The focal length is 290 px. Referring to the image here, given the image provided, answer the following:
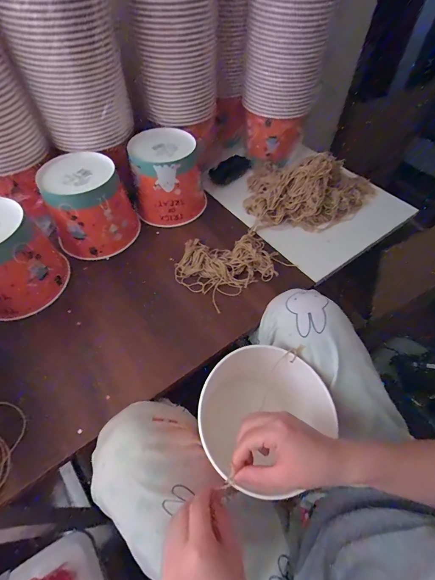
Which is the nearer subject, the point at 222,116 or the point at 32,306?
the point at 32,306

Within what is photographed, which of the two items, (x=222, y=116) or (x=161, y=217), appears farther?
(x=222, y=116)

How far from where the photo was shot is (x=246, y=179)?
0.75 m

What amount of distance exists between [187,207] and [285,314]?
0.35 meters

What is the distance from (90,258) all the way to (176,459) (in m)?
0.40

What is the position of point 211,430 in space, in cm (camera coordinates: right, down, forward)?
(-0.9, 21.5, 45.1)

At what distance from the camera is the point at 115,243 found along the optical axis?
57.8cm

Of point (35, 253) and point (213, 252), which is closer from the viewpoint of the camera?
point (35, 253)

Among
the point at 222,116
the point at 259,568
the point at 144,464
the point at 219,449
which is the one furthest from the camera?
the point at 222,116

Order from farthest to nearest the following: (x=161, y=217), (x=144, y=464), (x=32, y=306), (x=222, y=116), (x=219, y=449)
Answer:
(x=222, y=116), (x=161, y=217), (x=32, y=306), (x=219, y=449), (x=144, y=464)

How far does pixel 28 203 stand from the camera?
568 mm

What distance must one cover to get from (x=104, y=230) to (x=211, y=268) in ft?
0.70

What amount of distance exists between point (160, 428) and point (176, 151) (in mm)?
501

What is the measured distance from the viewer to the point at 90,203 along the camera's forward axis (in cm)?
50.5

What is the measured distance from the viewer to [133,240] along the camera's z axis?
0.61m

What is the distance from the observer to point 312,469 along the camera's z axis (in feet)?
0.93

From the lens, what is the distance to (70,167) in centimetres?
54.8

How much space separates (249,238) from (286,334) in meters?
0.23

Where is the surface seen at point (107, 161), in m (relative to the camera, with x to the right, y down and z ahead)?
(-0.200, -0.234, 0.537)

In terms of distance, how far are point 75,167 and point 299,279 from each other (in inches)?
18.40

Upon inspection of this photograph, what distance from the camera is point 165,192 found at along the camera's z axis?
59.5 cm

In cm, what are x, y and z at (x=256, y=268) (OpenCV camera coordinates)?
(7.4, -4.1, 56.0)

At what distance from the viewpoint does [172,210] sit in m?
0.63
